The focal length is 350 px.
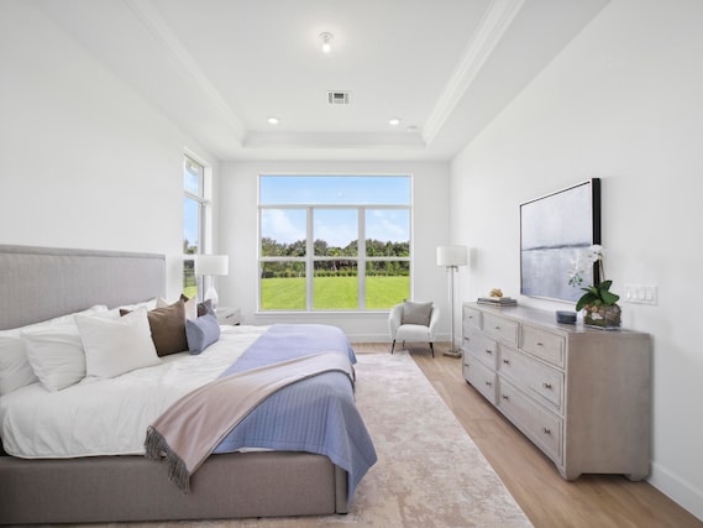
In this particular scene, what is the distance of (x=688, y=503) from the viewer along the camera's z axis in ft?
5.67

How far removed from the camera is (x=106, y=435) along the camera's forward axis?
5.57 feet

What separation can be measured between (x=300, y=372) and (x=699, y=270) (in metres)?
2.11

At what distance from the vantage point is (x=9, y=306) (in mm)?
1973

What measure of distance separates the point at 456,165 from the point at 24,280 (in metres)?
5.04

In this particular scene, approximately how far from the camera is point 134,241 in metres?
3.33

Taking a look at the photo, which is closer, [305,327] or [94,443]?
[94,443]

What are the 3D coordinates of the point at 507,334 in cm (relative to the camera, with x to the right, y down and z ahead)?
(123, 56, 273)

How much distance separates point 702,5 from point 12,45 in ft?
12.4

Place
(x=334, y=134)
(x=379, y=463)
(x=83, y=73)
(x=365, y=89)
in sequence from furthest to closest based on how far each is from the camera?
(x=334, y=134)
(x=365, y=89)
(x=83, y=73)
(x=379, y=463)

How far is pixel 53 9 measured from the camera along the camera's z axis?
2303mm

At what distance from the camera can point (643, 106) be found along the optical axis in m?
1.99

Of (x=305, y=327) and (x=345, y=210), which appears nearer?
(x=305, y=327)

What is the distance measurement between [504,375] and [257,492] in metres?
1.99

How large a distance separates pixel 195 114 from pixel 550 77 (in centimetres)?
350

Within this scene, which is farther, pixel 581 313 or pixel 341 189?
pixel 341 189

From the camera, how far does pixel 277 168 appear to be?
554 cm

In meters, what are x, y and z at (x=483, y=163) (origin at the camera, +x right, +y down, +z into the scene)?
(1.63, -1.23, 4.26)

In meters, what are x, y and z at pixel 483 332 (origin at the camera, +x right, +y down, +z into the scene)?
(1.21, 0.62, 3.17)

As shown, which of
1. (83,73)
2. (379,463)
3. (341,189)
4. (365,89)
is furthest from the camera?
(341,189)

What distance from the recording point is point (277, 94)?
379 centimetres

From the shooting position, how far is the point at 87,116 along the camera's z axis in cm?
272

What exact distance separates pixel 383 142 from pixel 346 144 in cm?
53
